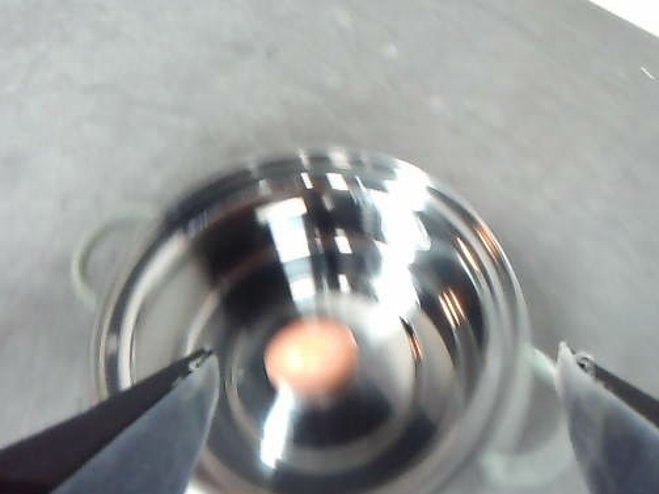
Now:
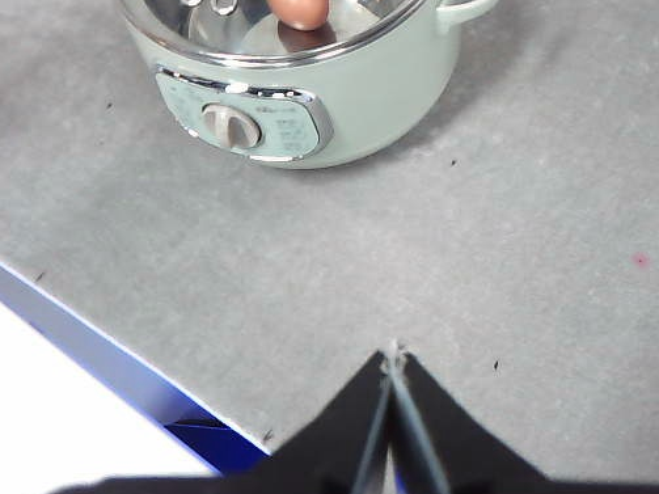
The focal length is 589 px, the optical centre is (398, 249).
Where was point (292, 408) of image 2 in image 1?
out of view
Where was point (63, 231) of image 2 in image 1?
out of view
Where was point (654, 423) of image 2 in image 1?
out of view
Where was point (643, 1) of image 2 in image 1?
out of view
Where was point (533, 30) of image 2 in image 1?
hidden
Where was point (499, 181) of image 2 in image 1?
out of view
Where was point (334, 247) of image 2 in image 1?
out of view
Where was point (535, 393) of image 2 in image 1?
out of view
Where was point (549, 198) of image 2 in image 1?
out of view
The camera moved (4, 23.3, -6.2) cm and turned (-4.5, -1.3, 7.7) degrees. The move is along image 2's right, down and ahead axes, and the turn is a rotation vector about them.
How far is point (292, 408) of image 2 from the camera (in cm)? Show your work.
Match in image 1: out of view, so can't triangulate
Depth by eye ≈ 40.3 cm
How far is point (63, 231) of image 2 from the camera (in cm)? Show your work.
Match in image 1: out of view, so can't triangulate
Depth by eye ≈ 46.1 cm
